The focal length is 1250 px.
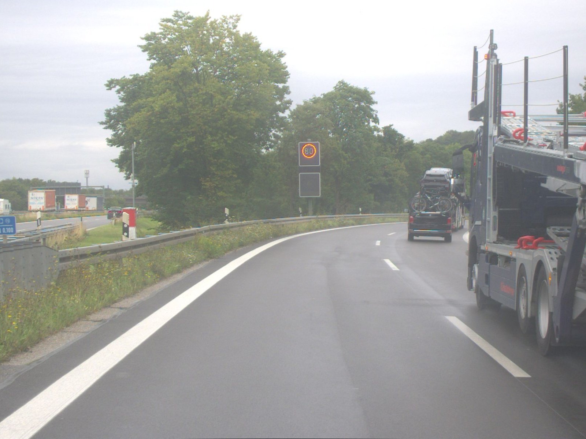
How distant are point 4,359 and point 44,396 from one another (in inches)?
63.4

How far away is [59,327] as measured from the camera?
13874mm

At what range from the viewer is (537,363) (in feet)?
40.5

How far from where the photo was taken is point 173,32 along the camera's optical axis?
5014cm

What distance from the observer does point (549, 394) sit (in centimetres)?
1042

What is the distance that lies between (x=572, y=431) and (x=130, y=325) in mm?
7827

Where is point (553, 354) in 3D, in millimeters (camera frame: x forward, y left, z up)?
(12862, -2665, -1373)

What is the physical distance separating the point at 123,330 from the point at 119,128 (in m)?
45.7

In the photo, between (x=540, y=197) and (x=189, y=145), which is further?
(x=189, y=145)

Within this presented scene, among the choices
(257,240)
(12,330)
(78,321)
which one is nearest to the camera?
(12,330)

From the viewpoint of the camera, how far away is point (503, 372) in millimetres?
11627

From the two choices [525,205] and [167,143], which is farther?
[167,143]

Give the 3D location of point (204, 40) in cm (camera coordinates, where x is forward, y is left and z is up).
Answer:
(4960, 350, 704)

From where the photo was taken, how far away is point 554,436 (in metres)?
8.55

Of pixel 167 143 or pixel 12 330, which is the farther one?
pixel 167 143

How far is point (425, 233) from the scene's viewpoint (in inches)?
2052

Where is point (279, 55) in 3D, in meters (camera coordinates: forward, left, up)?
(53.54, 0.55, 6.94)

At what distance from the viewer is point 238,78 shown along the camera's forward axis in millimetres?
52763

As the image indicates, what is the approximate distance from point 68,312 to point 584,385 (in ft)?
21.3

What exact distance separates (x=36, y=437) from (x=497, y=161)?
10189 millimetres

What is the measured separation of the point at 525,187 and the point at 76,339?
625cm

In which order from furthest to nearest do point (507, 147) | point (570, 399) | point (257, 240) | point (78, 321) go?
point (257, 240) > point (507, 147) > point (78, 321) > point (570, 399)

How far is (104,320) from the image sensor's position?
15719mm
